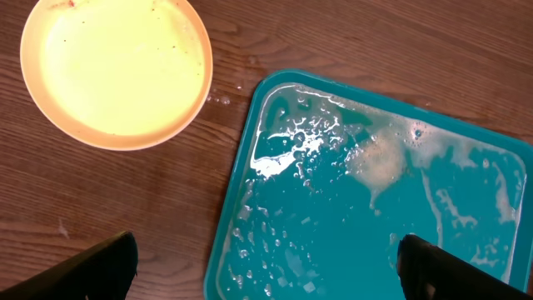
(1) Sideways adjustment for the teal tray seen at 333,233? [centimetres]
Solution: 8.1 to the right
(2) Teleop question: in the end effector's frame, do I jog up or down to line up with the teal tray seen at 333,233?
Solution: down
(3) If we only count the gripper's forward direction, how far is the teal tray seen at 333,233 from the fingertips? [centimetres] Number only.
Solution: 18.4
